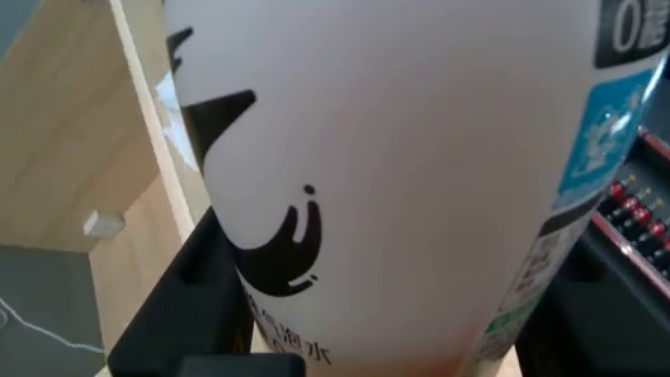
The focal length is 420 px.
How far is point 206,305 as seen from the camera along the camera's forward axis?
0.078 metres

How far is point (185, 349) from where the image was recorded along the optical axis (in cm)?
7.0

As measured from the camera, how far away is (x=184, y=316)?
0.076 meters

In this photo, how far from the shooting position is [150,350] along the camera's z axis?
6.9cm

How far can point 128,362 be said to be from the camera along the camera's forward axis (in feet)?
0.222

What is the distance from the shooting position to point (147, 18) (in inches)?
21.51

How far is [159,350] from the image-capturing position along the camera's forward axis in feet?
0.228
